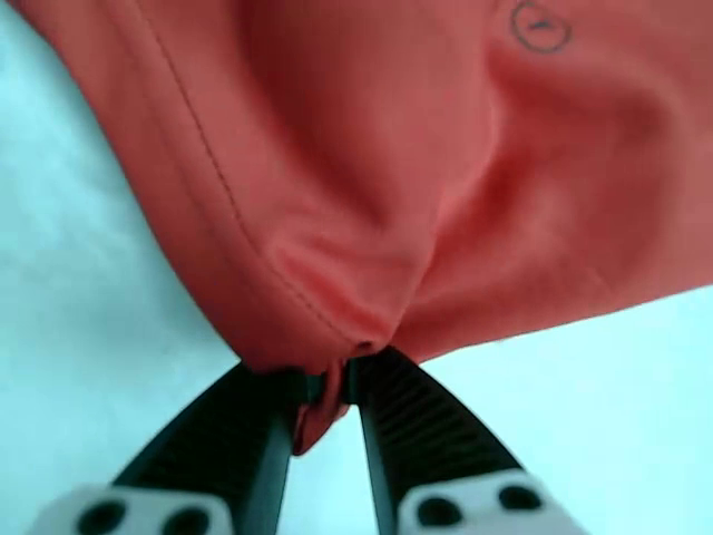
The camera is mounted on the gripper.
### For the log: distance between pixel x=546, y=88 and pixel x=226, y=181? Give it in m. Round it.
It's about 0.08 m.

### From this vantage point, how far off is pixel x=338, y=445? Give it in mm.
It's 160 mm away.

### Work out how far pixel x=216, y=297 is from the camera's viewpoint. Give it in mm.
Pixel x=216, y=297 sits about 124 mm away.

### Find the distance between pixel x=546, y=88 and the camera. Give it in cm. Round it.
Estimated at 12 cm.

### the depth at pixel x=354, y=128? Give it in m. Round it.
Estimated at 0.11 m.

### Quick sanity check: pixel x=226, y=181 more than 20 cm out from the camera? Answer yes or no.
no

